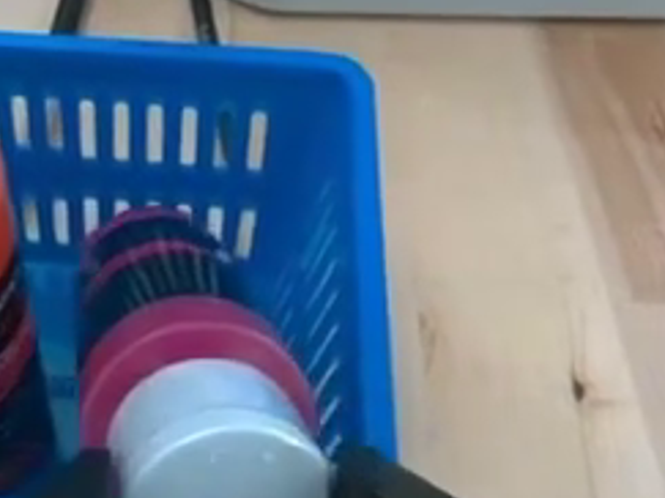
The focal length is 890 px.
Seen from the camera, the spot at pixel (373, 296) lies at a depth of 0.143 meters.
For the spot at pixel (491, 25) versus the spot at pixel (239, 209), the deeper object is the spot at pixel (491, 25).
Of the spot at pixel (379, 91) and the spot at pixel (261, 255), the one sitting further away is the spot at pixel (379, 91).
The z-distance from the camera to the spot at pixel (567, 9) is 0.292 meters.
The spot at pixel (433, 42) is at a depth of 0.284 meters.
